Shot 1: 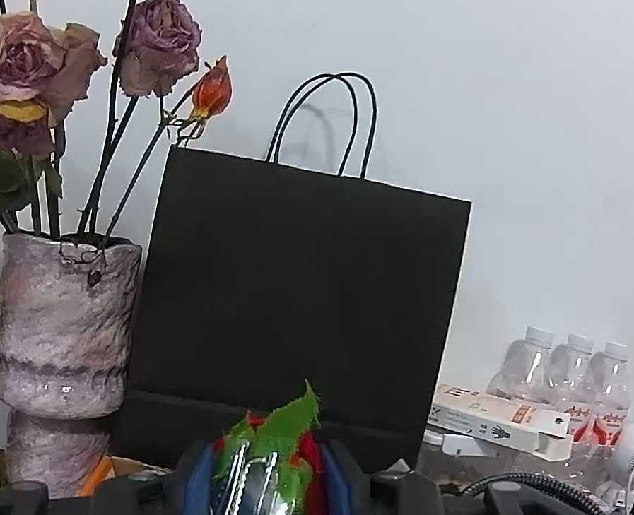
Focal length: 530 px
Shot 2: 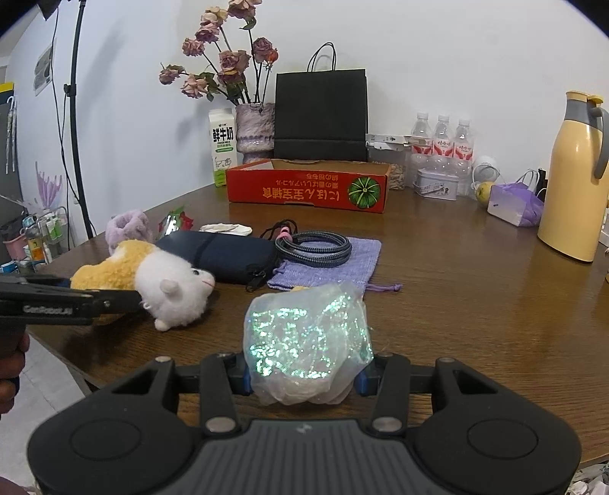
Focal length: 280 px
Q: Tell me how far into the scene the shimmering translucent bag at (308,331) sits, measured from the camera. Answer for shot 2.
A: Estimated at 105 millimetres.
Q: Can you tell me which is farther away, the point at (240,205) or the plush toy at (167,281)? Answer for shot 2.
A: The point at (240,205), I'd say.
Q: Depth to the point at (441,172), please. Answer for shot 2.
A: The point at (441,172) sits about 662 millimetres away.
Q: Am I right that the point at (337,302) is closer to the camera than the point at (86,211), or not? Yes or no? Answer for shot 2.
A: Yes.
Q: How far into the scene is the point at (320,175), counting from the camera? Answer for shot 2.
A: 498 millimetres.
